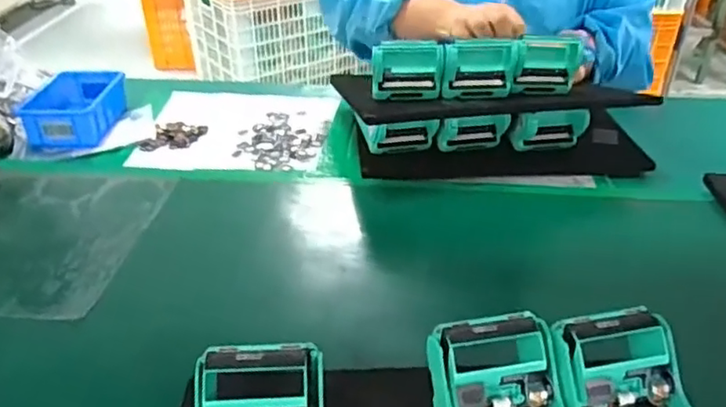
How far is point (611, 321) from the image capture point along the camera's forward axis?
39.0 cm

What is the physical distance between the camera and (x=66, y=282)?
544 millimetres

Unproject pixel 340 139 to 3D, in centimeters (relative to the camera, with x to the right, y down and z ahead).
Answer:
(-2.9, -8.3, 79.4)

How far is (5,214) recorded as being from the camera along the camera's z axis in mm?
641

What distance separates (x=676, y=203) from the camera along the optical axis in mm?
629

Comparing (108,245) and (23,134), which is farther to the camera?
(23,134)

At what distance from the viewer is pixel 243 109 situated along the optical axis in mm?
854

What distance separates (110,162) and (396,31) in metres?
0.398

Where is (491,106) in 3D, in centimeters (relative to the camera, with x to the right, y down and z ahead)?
(14.2, -10.7, 67.8)

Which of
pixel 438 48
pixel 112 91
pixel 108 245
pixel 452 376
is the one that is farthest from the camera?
pixel 112 91

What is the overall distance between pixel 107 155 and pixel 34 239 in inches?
7.53

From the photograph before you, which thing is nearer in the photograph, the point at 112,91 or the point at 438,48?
the point at 438,48

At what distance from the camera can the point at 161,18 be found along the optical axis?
8.967 feet

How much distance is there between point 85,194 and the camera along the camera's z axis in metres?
0.661

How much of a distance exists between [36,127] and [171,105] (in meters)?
0.175

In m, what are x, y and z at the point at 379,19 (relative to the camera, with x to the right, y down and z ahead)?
(0.021, -0.241, 0.797)

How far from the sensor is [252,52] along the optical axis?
203.6cm

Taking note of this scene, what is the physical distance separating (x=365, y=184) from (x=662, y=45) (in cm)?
162.5

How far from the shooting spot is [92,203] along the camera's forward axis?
2.119 feet

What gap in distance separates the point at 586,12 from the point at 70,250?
0.770 meters

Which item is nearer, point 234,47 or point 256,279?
point 256,279

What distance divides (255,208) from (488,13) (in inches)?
13.86

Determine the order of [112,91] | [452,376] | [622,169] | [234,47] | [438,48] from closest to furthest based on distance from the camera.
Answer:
[452,376]
[438,48]
[622,169]
[112,91]
[234,47]
